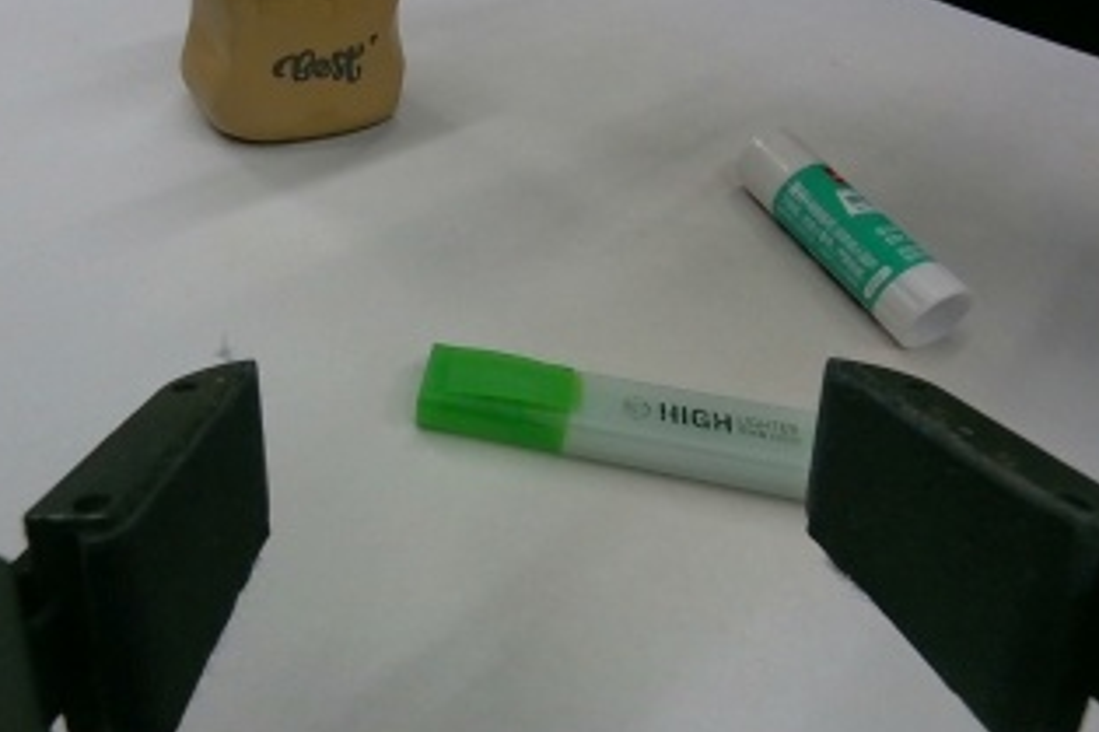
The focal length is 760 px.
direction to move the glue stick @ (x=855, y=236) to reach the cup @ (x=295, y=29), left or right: left
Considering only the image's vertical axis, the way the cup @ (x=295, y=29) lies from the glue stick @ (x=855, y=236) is up.
